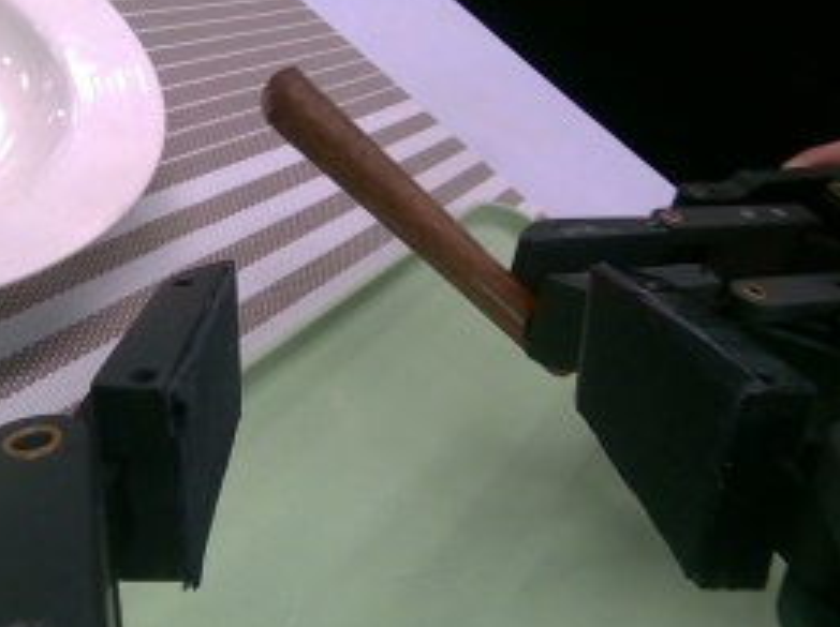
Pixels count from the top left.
Operator: Looking at the brown riveted wooden handle, how wide is it? Roughly is fine.
Robot: 0.01m
